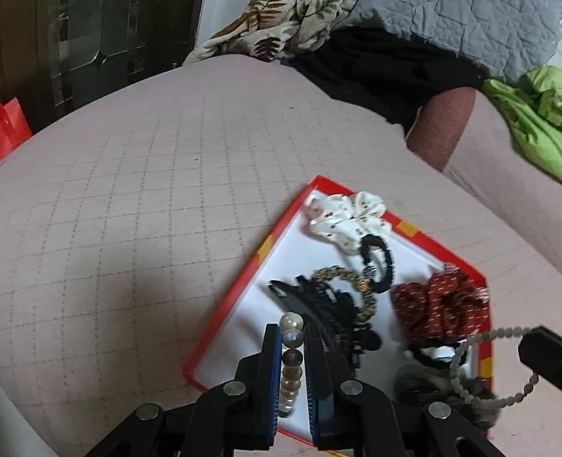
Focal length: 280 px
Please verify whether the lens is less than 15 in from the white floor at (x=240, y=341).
Yes
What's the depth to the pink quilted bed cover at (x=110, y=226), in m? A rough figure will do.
Approx. 0.25 m
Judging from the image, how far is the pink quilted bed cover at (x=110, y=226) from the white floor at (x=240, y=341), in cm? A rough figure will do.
Approx. 17 cm
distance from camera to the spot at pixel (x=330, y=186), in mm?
Approx. 332 mm
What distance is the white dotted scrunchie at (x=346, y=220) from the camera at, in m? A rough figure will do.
Approx. 0.27 m
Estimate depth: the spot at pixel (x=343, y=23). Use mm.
Approx. 575 mm
